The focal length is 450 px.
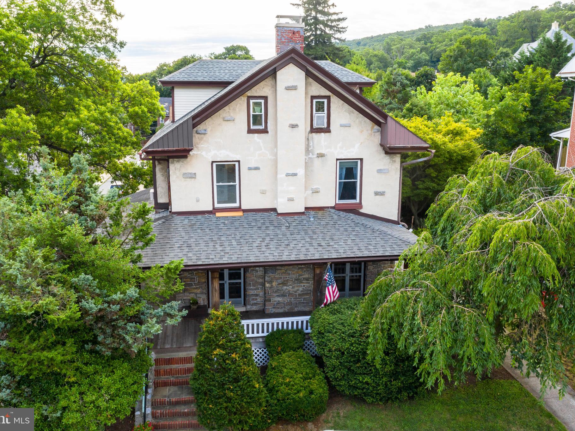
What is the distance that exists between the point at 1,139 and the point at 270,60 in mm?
10752

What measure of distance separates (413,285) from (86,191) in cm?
874

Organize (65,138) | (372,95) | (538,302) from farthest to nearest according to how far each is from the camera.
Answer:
(372,95), (65,138), (538,302)

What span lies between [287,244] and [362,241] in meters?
2.66

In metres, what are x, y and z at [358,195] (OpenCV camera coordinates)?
(2.78, -0.79, 17.47)

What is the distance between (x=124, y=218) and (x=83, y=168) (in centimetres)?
474

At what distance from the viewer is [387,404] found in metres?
13.3

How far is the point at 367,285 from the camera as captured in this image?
685 inches

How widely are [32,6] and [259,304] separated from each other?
1613 cm

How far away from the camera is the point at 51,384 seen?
411 inches

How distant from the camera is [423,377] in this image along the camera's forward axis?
10678 mm

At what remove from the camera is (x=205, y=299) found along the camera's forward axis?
54.3 ft

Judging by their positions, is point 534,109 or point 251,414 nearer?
point 251,414

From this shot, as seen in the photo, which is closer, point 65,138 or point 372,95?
point 65,138

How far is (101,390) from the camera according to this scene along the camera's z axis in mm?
10478

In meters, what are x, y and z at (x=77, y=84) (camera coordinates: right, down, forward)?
(-10.24, -6.41, 21.89)

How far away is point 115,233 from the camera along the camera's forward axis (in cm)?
1170

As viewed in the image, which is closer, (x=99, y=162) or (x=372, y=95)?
(x=99, y=162)

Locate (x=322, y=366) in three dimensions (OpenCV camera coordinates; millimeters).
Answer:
(1183, 5052, 14992)

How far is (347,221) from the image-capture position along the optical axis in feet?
55.1

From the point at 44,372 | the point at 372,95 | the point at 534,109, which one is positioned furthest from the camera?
the point at 372,95

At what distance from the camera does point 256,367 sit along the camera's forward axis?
12.4 metres

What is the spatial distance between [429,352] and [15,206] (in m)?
10.2
